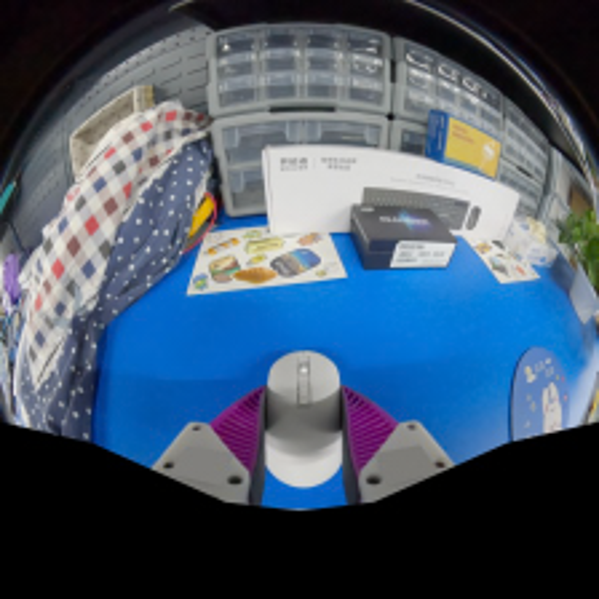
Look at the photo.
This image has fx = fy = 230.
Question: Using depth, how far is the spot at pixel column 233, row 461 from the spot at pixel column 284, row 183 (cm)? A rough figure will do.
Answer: 32 centimetres

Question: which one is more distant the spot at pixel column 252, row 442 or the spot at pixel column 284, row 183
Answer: the spot at pixel column 284, row 183

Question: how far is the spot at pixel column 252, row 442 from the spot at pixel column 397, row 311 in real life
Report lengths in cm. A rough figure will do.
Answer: 22 centimetres

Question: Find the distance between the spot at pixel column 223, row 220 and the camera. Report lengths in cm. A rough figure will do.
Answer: 41 centimetres

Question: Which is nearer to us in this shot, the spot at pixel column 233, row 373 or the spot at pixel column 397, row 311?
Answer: the spot at pixel column 233, row 373

